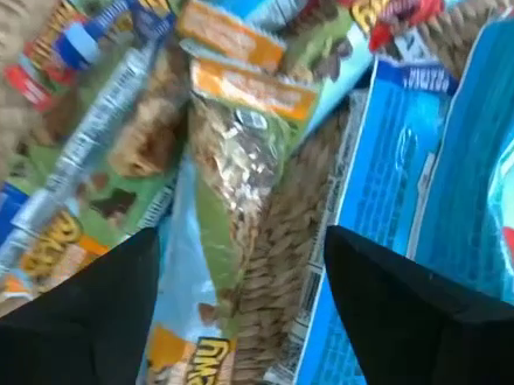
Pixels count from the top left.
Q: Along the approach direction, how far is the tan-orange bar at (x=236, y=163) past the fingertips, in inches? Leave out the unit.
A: 0.7
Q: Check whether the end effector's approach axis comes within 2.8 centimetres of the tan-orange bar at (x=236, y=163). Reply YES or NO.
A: YES
